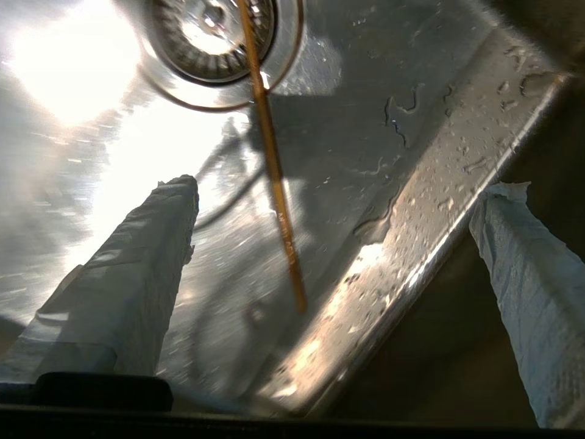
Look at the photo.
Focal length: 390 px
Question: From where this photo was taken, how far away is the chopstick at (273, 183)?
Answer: About 0.303m.

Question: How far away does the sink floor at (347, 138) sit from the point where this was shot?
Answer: It's 0.296m away.

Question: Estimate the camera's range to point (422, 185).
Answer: 0.313m.

